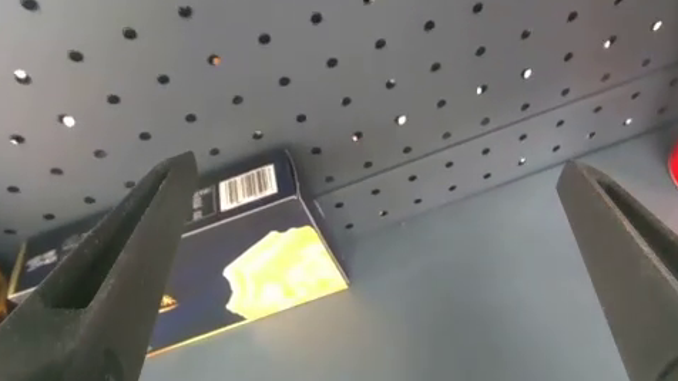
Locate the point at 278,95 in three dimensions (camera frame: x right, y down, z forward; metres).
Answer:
(-0.031, -0.049, 0.240)

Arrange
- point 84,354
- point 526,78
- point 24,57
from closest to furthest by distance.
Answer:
1. point 84,354
2. point 24,57
3. point 526,78

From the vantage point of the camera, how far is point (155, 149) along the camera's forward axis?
9.70 inches

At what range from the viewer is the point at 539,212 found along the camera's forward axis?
305 millimetres

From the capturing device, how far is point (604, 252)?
4.11 inches

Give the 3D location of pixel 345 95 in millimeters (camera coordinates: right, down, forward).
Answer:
(4, -50, 249)

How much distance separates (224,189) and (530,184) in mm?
207

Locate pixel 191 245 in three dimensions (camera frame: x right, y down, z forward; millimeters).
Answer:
(-77, 29, 244)

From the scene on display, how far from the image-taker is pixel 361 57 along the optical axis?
23.4cm

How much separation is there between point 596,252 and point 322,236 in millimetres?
171

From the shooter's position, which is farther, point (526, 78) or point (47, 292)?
point (526, 78)

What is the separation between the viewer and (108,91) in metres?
0.22

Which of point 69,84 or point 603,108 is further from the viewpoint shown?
point 603,108

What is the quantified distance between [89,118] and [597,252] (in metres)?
0.22

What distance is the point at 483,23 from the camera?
0.23m

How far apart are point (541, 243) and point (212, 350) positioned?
0.22m

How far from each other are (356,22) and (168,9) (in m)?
0.08

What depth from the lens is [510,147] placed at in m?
0.30

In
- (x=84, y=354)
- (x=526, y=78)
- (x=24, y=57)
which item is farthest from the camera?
(x=526, y=78)

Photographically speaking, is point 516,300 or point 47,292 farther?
point 516,300

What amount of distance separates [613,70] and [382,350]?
216 millimetres

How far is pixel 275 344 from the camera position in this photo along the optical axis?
0.964ft

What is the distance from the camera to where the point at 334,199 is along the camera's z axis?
11.92 inches
